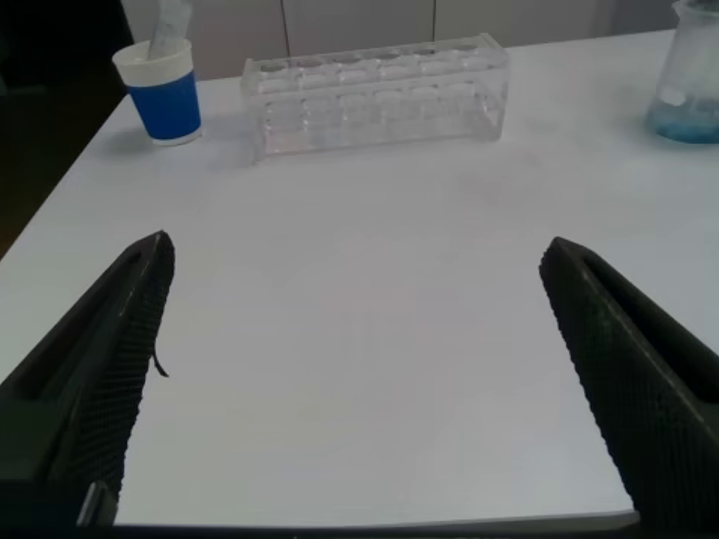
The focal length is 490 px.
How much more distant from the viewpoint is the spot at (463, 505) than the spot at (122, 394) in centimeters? 13.6
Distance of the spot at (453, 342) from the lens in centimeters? 29.0
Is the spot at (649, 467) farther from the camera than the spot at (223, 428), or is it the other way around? spot at (223, 428)
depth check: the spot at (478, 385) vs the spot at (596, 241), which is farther spot at (596, 241)
